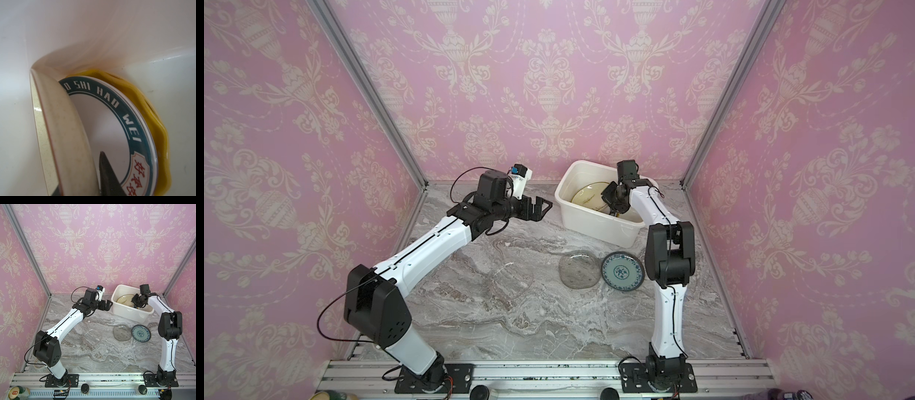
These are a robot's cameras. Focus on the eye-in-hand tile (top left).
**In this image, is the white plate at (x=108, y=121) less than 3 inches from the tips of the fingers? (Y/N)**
Y

